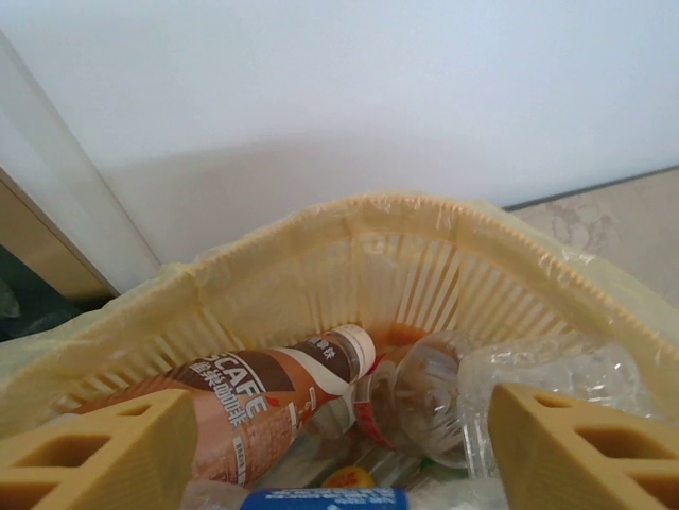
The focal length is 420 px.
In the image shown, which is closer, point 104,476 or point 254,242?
point 104,476

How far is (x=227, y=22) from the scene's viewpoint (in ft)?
0.939

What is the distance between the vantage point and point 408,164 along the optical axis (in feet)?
1.487

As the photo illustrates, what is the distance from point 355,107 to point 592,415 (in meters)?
0.342

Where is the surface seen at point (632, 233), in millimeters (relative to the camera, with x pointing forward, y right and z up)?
(536, 390, 25)

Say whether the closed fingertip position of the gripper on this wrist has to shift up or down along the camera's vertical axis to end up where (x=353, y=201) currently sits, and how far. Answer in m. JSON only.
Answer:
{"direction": "up", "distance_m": 0.056}

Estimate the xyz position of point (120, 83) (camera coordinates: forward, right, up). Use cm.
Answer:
(30.2, -15.8, 12.4)

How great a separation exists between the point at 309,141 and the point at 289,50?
93 mm

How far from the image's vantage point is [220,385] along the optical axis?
167 millimetres

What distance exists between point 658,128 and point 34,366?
66.4 centimetres

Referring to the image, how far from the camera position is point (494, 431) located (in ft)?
0.293

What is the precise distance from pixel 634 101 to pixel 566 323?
436mm

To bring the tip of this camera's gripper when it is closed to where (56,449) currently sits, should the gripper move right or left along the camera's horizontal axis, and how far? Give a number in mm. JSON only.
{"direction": "left", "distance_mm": 49}

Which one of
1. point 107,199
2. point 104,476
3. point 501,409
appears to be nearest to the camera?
point 104,476

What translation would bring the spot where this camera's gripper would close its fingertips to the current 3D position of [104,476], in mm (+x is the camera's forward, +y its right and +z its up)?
(-32, -36, 1)

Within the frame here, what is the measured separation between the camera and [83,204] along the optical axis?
38.1 cm

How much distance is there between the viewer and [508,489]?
83 millimetres

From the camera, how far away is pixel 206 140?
361mm

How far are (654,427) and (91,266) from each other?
1.625 ft

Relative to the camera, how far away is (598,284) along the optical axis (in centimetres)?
15.2

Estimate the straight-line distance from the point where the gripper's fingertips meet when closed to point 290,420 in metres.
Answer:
0.096

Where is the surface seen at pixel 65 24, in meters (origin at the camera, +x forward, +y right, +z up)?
(0.262, -0.173, 0.146)

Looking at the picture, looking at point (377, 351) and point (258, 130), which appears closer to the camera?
point (377, 351)

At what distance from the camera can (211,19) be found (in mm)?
282

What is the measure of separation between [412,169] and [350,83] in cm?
14.1

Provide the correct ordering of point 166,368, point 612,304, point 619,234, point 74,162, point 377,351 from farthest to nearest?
point 619,234 → point 74,162 → point 377,351 → point 166,368 → point 612,304

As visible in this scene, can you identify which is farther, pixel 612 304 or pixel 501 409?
pixel 612 304
